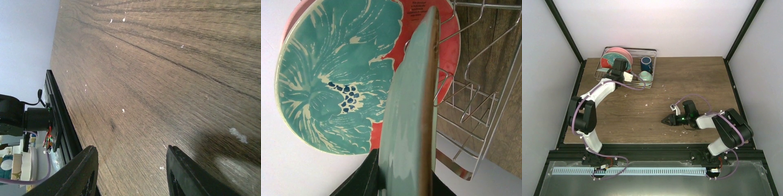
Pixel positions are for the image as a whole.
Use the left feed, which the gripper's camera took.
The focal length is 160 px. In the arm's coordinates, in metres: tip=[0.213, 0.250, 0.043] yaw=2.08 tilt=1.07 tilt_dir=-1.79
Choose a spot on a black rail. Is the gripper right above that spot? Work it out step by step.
Black rail: at (62, 122)
Where the gripper would land: (169, 150)
Offset right in the image ≈ -0.298 m
Offset up in the image ≈ 0.026 m
Image right, in the arm's axes = (cos(yaw), sin(yaw)) = (cos(2.08), sin(2.08)) = (-0.487, 0.873)
Image up, in the arm's axes = (-sin(yaw), cos(yaw)) = (-0.873, -0.487)
Move = offset right * image right + offset up * image up = -0.298 * (-0.487, 0.873) + 0.026 * (-0.873, -0.487) = (0.122, -0.273) m
Goal = tip + move = (0.213, 0.250) + (0.122, -0.273) = (0.335, -0.023) m
Length of the move = sqrt(0.122^2 + (-0.273)^2) = 0.299 m
Lined up (within 0.02 m)? 0.299 >= 0.02, so no
